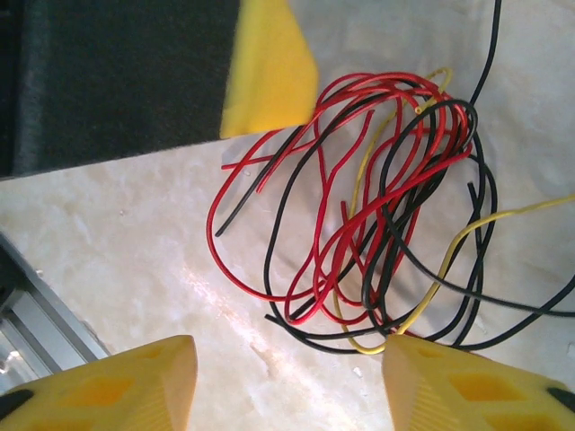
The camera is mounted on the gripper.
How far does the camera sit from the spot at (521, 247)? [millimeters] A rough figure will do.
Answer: 211
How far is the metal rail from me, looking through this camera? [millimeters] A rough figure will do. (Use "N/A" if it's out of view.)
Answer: 288
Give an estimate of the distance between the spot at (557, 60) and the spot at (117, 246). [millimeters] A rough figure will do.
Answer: 328
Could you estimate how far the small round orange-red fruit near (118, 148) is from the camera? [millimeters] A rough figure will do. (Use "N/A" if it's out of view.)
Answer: N/A
